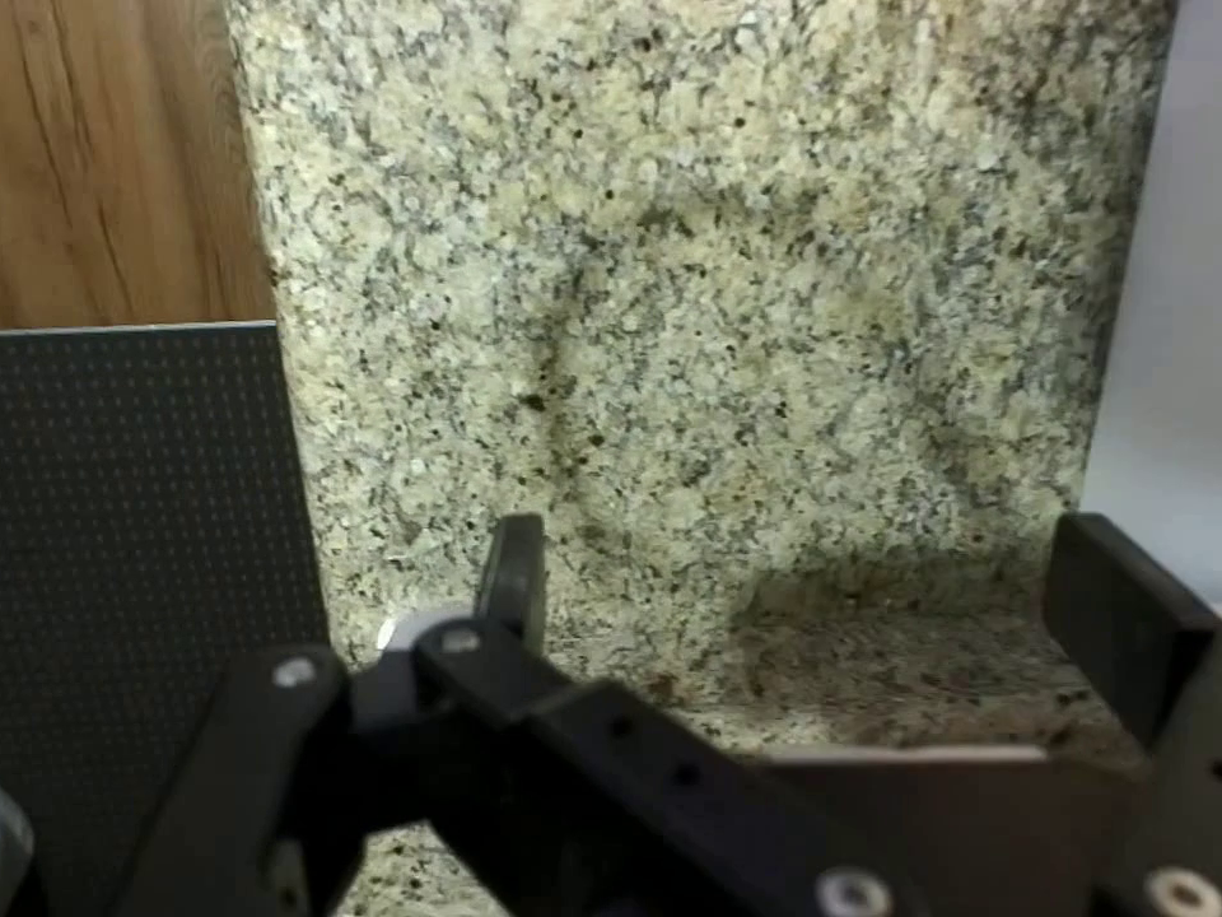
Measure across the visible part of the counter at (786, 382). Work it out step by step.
Real size: about 45.6 cm
Edges: (288, 382), (1097, 382)
Size in the image = 1097 - 288 = 809 px
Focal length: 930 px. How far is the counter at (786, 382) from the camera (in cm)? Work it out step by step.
Depth = focal length * real size / size in the image = 930 * 45.6 / 809 = 52.4 cm
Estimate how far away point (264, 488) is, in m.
1.407
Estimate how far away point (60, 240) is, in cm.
125.3
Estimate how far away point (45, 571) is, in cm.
142.6
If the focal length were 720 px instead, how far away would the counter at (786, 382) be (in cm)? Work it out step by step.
Depth = focal length * real size / size in the image = 720 * 45.6 / 809 = 40.6 cm
